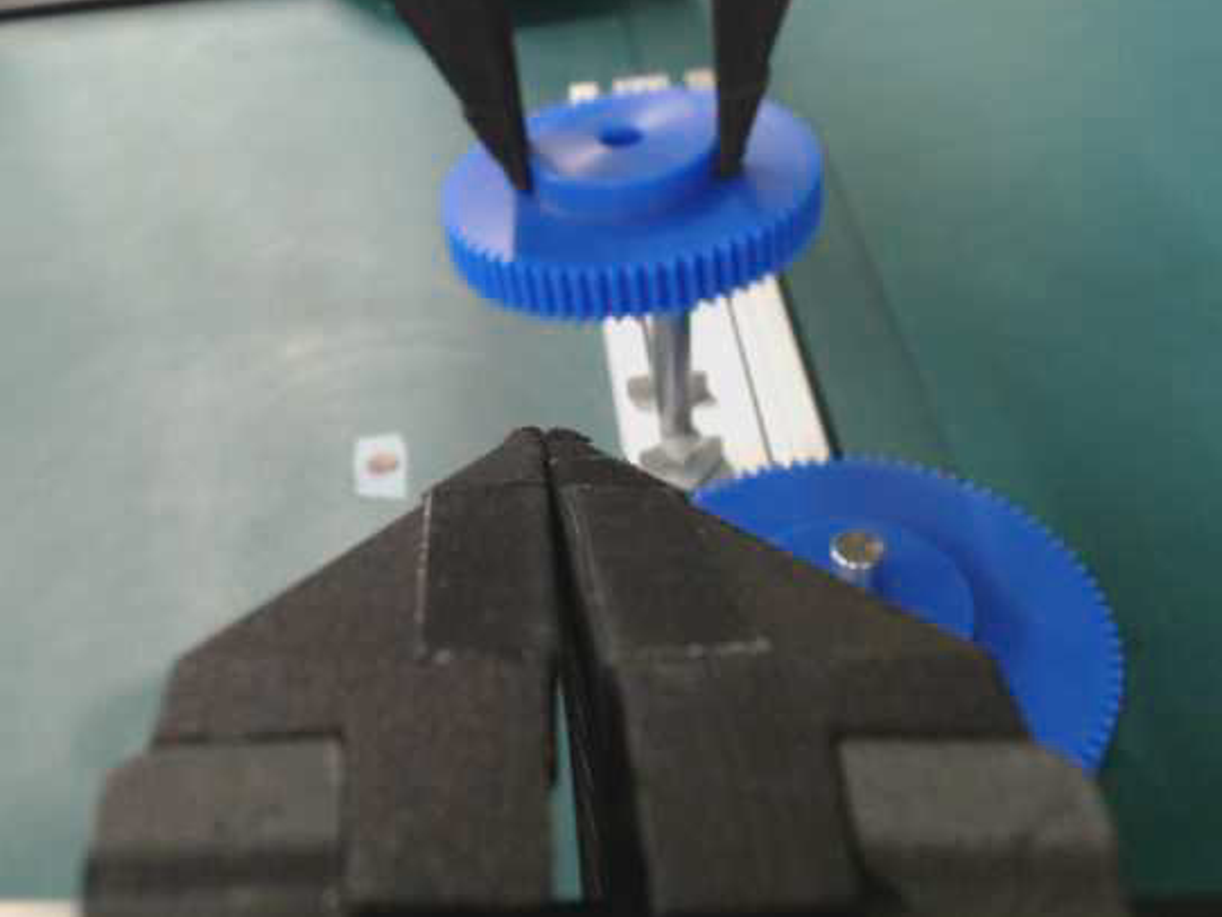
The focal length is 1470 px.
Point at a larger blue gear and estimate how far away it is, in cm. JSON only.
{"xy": [972, 565], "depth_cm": 40.4}
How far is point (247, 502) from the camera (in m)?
0.545
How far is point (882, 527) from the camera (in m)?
0.402
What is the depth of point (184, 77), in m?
0.823
